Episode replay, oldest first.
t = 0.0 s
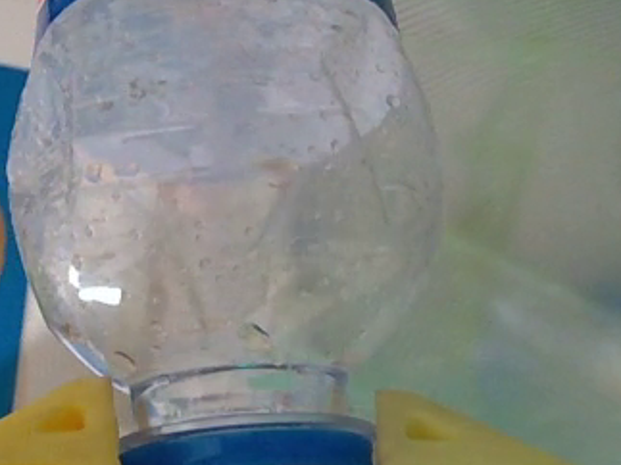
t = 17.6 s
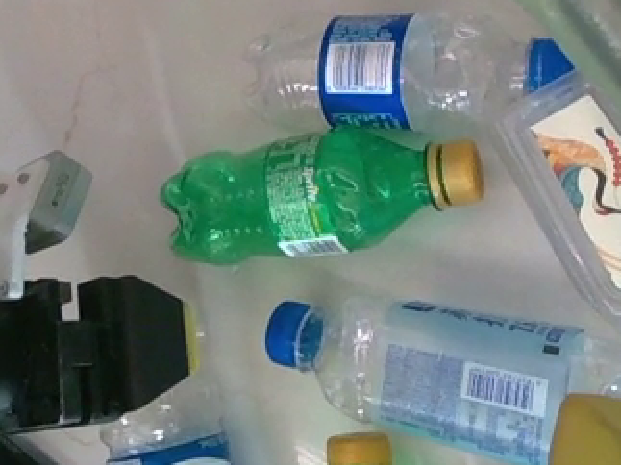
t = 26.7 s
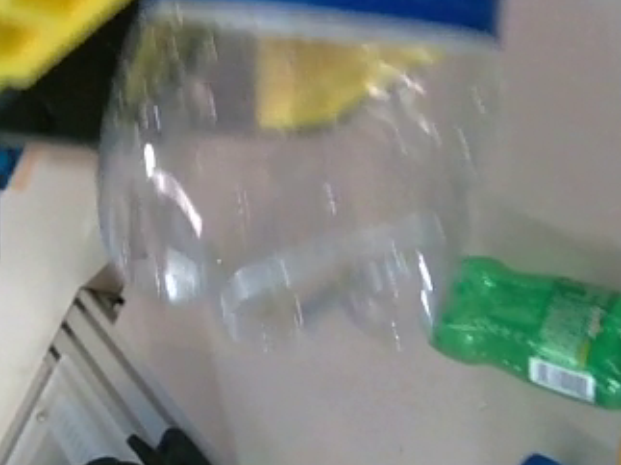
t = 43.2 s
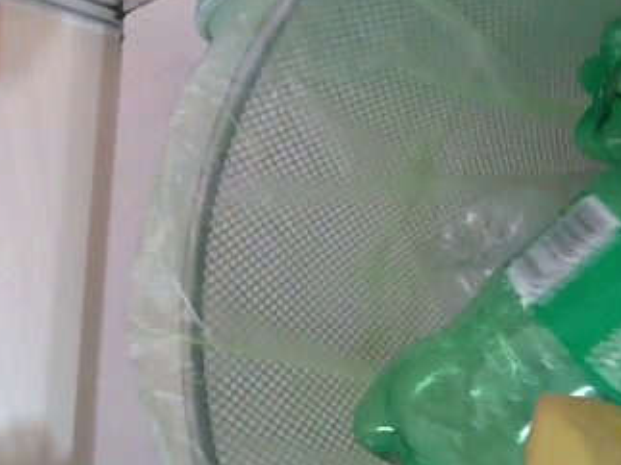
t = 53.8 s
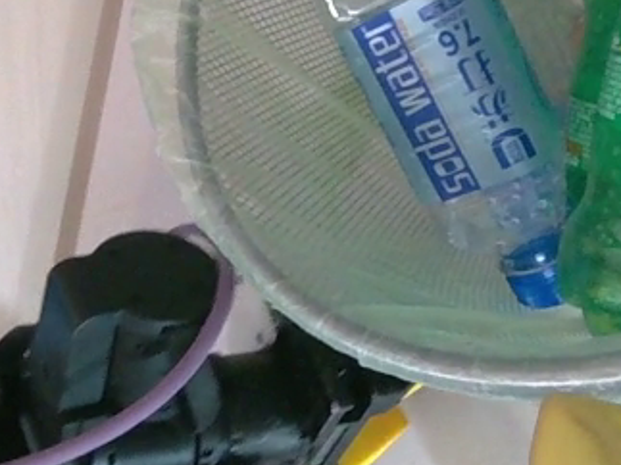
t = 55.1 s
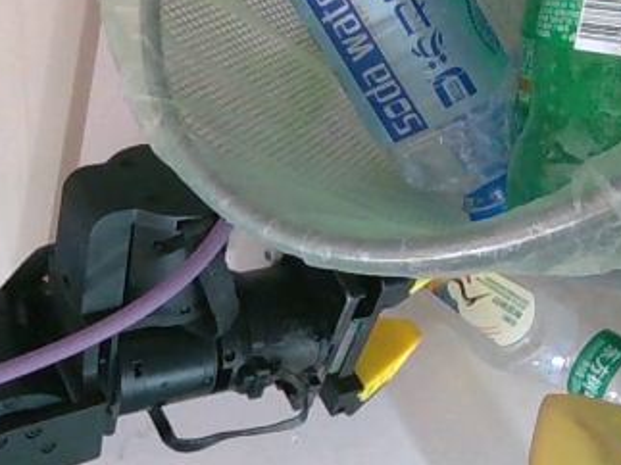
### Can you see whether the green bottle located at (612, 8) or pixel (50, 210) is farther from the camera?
Pixel (50, 210)

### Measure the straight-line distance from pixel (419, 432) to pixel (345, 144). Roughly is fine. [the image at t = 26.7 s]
Around 16 inches

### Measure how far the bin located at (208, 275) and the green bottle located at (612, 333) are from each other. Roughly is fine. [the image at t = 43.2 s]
Around 5 inches

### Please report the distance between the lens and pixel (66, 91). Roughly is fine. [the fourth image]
Around 34 inches

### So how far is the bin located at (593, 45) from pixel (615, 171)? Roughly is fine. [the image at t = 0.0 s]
Around 3 inches

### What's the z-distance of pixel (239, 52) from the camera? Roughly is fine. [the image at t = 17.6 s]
Around 18 inches

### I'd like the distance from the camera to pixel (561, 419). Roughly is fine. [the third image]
Around 18 inches

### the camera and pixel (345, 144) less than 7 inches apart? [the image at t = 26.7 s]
Yes

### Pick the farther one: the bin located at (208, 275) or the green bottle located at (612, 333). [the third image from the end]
The bin

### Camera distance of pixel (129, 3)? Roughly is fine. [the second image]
Around 19 inches

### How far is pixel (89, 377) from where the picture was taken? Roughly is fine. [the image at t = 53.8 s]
Around 11 inches

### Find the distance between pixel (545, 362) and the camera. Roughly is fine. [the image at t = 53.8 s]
Around 7 inches

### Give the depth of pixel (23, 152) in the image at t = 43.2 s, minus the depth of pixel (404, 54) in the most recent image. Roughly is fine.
22 inches

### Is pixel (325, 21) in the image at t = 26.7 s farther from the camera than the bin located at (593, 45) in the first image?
No

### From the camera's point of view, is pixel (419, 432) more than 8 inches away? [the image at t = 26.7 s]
Yes

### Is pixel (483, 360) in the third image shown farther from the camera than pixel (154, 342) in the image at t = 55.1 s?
Yes

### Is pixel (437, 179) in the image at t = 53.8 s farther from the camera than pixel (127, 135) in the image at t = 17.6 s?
No

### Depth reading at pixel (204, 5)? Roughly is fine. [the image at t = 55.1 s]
Around 12 inches

